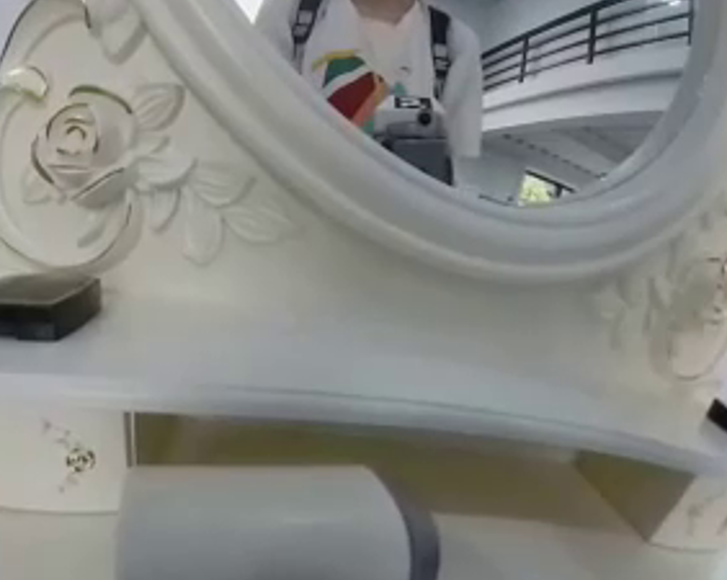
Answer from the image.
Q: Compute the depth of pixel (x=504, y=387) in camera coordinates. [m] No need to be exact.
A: 0.22 meters.
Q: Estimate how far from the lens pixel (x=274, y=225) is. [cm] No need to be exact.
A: 25 centimeters.
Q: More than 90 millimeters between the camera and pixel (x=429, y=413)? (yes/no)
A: Yes.
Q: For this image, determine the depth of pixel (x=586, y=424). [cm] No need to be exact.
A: 20 centimeters.
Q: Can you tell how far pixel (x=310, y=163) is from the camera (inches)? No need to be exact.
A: 9 inches.
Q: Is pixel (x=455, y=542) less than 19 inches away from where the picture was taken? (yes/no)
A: Yes.
